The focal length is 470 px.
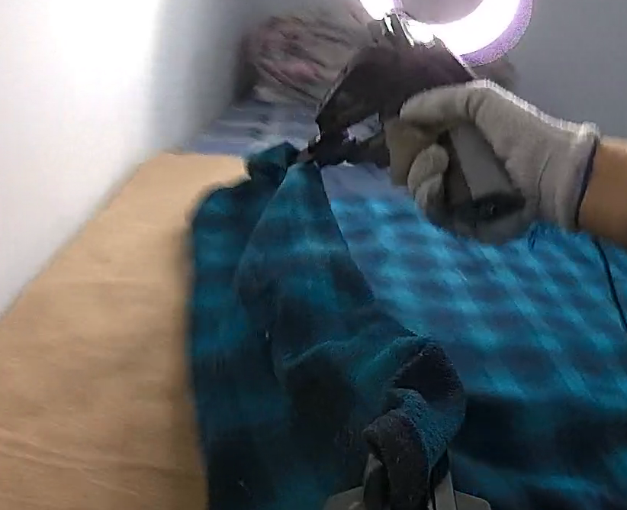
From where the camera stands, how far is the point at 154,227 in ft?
1.43

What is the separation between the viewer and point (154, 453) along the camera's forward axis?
0.22m

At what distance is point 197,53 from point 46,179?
511 millimetres

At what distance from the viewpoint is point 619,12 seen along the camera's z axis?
1.49 meters

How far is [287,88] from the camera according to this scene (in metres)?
1.13

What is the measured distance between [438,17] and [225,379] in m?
0.72

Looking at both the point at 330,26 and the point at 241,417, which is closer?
the point at 241,417

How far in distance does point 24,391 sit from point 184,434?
11.2cm

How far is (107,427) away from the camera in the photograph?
0.760ft

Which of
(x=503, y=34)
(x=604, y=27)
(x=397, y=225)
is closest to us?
(x=397, y=225)

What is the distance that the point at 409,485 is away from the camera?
0.09m

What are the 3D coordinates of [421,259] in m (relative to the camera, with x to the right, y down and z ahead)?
(0.096, 0.003, 0.411)

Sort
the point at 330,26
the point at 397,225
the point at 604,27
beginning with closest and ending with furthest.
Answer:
1. the point at 397,225
2. the point at 330,26
3. the point at 604,27

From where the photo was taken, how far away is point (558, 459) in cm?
21.4

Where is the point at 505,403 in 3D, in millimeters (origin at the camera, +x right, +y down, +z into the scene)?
(112, 86, 248)

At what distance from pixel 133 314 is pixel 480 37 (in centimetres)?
70.6

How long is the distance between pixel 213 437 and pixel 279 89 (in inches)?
41.46

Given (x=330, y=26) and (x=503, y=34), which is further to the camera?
(x=330, y=26)

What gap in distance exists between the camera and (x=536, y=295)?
0.37 meters

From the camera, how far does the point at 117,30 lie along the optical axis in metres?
0.46

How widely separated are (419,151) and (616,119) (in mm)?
1959

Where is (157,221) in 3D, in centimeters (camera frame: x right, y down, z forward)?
(-15.5, -3.8, 44.8)

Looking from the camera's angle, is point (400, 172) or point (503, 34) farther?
point (503, 34)
